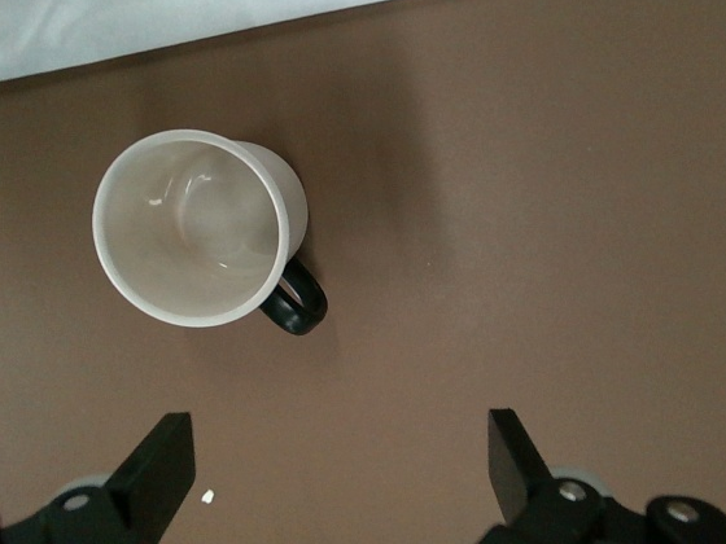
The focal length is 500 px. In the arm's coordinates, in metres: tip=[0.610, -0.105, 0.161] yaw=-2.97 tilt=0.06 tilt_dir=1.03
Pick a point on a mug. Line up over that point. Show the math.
Mug: at (197, 226)
Going straight down, the gripper lands at: (366, 285)
Error right in the image ≈ -0.109 m
Error up in the image ≈ 0.040 m
Image right, in the arm's axes = (cos(yaw), sin(yaw)) = (cos(-2.97), sin(-2.97)) = (-0.985, -0.171)
Image up, in the arm's axes = (-sin(yaw), cos(yaw)) = (0.171, -0.985)
Move = error right · image right + error up · image up = -0.109 · (-0.985, -0.171) + 0.040 · (0.171, -0.985) = (0.114, -0.021) m
Target = tip + move = (0.610, -0.105) + (0.114, -0.021) = (0.724, -0.126) m
Distance to move = √(0.114² + (-0.021)²) = 0.116 m
Lined up before moving (within 0.02 m)? 0.116 ≥ 0.02, so no
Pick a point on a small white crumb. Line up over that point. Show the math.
Small white crumb: at (205, 496)
Going straight down, the gripper lands at: (366, 285)
Error right in the image ≈ -0.116 m
Error up in the image ≈ -0.153 m
Image right, in the arm's axes = (cos(yaw), sin(yaw)) = (cos(-2.97), sin(-2.97)) = (-0.985, -0.171)
Image up, in the arm's axes = (-sin(yaw), cos(yaw)) = (0.171, -0.985)
Move = error right · image right + error up · image up = -0.116 · (-0.985, -0.171) + (-0.153) · (0.171, -0.985) = (0.088, 0.171) m
Target = tip + move = (0.610, -0.105) + (0.088, 0.171) = (0.698, 0.066) m
Distance to move = √(0.088² + 0.171²) = 0.192 m
Lined up before moving (within 0.02 m)? 0.192 ≥ 0.02, so no
